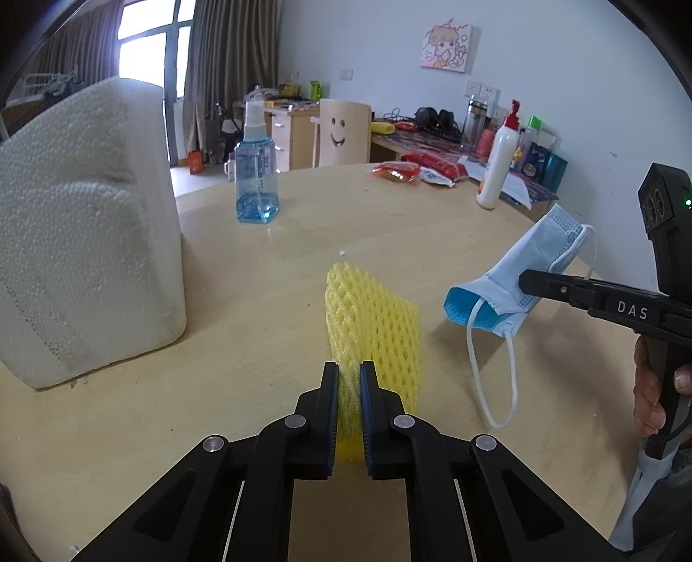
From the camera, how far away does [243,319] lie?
17.3cm

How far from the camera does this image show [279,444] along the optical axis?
2.59 inches

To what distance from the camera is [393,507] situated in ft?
0.33

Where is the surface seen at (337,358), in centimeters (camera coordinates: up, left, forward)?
(-2.6, 0.5, 12.0)

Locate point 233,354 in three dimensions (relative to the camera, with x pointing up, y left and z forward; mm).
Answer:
(-33, 71, 153)

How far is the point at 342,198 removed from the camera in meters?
0.32

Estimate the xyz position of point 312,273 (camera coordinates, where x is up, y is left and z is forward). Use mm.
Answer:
(22, 29, 213)

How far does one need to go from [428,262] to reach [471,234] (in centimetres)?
10.8

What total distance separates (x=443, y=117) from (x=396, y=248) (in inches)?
40.68

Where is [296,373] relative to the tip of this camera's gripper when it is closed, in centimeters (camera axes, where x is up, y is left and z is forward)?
(-0.8, 3.0, 1.9)

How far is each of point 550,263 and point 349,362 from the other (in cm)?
15.5

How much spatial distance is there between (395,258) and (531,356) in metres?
0.15

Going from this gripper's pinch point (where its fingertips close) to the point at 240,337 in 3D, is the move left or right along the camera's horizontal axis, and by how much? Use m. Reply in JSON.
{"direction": "left", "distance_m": 0.070}

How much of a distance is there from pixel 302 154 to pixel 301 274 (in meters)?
1.47

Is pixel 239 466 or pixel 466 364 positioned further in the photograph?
pixel 466 364

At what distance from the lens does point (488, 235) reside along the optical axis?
31.0cm

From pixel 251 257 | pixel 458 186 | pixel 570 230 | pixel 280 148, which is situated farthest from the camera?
pixel 280 148

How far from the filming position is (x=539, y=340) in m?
0.19

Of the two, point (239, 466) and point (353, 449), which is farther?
point (353, 449)

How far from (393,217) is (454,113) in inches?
44.36

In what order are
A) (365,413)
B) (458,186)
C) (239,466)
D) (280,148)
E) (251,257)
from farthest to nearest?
(280,148) → (458,186) → (251,257) → (365,413) → (239,466)

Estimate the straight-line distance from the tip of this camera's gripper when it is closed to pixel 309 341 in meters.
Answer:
0.04

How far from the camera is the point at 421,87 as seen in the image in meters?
1.03

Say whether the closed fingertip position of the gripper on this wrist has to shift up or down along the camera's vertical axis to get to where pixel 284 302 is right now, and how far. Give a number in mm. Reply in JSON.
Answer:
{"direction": "up", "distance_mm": 33}

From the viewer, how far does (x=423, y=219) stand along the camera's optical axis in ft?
1.02

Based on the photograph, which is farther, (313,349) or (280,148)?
(280,148)

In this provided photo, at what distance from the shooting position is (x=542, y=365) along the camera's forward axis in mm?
169
